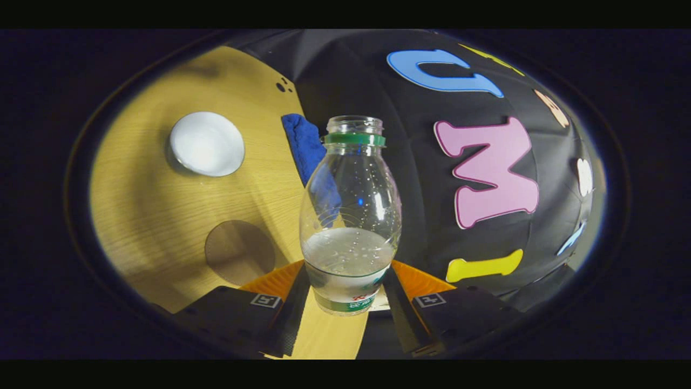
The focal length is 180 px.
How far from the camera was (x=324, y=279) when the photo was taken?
110 mm

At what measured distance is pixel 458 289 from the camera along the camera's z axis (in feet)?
0.25

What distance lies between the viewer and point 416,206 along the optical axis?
0.57 m

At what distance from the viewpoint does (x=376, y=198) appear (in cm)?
9.3

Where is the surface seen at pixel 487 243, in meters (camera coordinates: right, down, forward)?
(0.559, 0.141, 0.501)

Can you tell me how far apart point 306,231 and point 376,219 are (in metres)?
0.04

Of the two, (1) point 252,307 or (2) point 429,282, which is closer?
(1) point 252,307

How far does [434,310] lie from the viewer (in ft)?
0.21

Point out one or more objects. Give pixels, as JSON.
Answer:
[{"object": "towel", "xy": [305, 146]}, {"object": "round brown coaster", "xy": [238, 252]}, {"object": "open teacup", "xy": [207, 145]}]

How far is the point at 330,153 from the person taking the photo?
0.10 meters

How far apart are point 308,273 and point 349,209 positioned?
0.220 ft

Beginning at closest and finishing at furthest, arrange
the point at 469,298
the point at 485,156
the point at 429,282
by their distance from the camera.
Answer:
the point at 469,298 → the point at 429,282 → the point at 485,156

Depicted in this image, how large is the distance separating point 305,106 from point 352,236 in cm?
69.7

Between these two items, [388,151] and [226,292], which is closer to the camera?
[226,292]

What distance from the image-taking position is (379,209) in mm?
94

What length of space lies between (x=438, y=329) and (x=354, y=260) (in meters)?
0.07

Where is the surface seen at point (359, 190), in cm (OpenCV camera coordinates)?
(0.9, -1.2, 9.1)

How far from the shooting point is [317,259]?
4.11 inches
